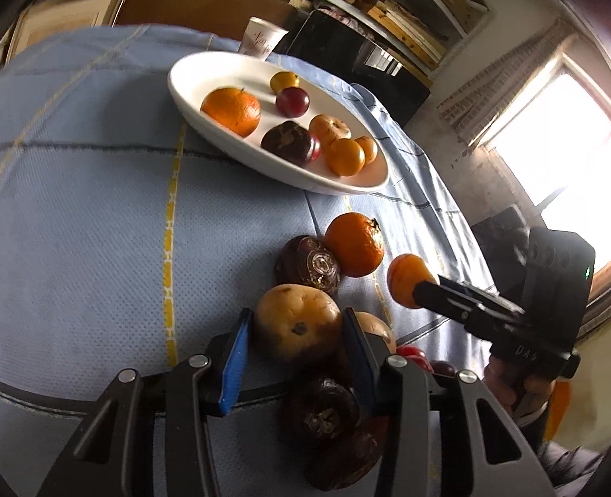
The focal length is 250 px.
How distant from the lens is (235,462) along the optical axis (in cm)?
7.9

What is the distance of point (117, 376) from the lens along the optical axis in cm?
5.7

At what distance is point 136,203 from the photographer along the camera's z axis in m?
0.12

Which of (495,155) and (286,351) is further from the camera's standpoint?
(495,155)

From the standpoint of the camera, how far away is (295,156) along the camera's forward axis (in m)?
0.17

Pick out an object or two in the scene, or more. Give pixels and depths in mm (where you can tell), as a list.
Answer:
- white oval plate (192, 81): 185 mm
- tan spotted fruit (296, 325): 106 mm
- dark brown fruit (308, 263): 137 mm
- paper cup (261, 36)
- mandarin (354, 243): 157 mm

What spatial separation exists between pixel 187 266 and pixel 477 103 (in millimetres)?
1692

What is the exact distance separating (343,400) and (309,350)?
35 millimetres

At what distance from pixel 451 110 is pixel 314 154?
1605mm

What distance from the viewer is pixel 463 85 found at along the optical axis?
1095 millimetres

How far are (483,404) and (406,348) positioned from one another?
10.5 cm

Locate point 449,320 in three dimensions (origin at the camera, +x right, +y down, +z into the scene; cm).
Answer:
(16.6, 8.1, 23.8)

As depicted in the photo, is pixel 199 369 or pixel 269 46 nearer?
pixel 199 369

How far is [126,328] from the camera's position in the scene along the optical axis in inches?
3.45

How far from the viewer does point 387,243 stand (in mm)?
241

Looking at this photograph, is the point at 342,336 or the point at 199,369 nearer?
the point at 199,369

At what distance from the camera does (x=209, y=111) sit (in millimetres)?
142

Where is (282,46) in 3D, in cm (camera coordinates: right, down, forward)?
(-10.2, -99.3, 89.5)
